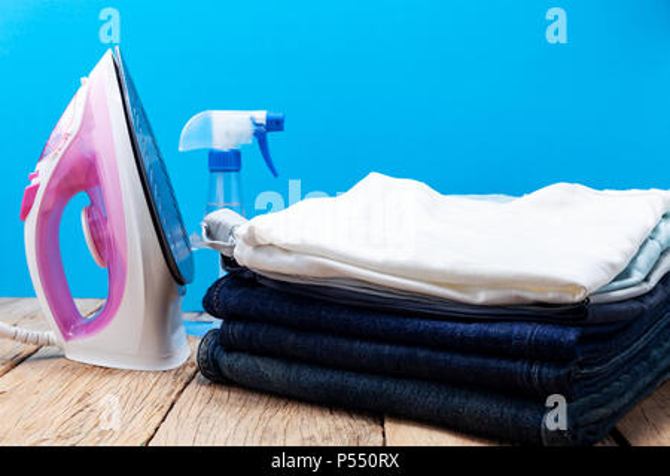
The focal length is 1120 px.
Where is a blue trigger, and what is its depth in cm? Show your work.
Position in the image: (265, 149)
Edge pixels: (258, 128), (274, 176)
Size in pixels = √((274 − 258)² + (176 − 128)²) = 51 px
True size ≈ 5.1 cm
Depth = focal length × true size ÷ size in pixels = 1120 × 5.1 ÷ 51 = 112.0 cm
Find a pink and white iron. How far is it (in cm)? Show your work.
Position in the image: (109, 228)
Edge pixels: (97, 64), (124, 368)
Size in pixels = √((124 − 97)² + (368 − 64)²) = 305 px
True size ≈ 28.4 cm
Depth = focal length × true size ÷ size in pixels = 1120 × 28.4 ÷ 305 = 104.3 cm
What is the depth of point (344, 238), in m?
0.942
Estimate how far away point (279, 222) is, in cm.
97.2
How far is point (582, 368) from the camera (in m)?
0.866
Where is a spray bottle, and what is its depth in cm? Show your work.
Position in the image: (228, 152)
Edge pixels: (204, 277), (238, 110)
Size in pixels = √((238 − 204)² + (277 − 110)²) = 170 px
True size ≈ 17.3 cm
Depth = focal length × true size ÷ size in pixels = 1120 × 17.3 ÷ 170 = 114.0 cm
